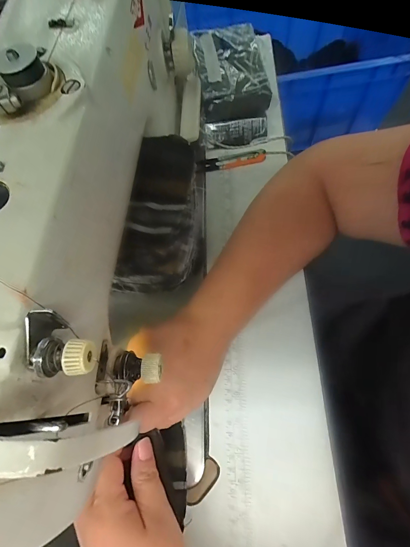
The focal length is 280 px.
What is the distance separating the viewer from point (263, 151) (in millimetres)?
393

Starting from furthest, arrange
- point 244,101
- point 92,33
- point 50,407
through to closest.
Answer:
point 244,101
point 92,33
point 50,407

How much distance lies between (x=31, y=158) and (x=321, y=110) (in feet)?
2.20

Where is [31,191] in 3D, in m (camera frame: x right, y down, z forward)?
(-0.086, -0.041, 0.141)

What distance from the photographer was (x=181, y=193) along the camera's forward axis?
0.852ft

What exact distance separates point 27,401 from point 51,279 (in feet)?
0.18

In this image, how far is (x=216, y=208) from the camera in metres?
0.38

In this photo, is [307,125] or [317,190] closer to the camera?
[317,190]

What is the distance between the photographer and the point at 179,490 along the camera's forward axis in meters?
0.27

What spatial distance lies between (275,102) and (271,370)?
13.49 inches

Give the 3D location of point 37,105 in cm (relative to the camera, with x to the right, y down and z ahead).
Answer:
(-9.6, -9.6, 16.2)

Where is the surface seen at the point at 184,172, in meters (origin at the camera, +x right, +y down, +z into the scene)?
(-0.019, -0.095, 0.267)

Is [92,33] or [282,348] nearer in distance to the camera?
[92,33]

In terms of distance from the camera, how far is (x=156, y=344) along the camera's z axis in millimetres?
252

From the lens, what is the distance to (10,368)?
0.11m

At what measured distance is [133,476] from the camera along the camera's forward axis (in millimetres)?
233

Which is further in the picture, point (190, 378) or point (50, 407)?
point (190, 378)

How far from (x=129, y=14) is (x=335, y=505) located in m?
0.45

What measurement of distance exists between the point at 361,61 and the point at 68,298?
0.66 meters

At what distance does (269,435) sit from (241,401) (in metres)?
0.04

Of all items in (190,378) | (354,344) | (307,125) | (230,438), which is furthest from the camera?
(307,125)

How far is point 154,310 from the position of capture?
1.096 ft

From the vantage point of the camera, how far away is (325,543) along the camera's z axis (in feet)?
0.80
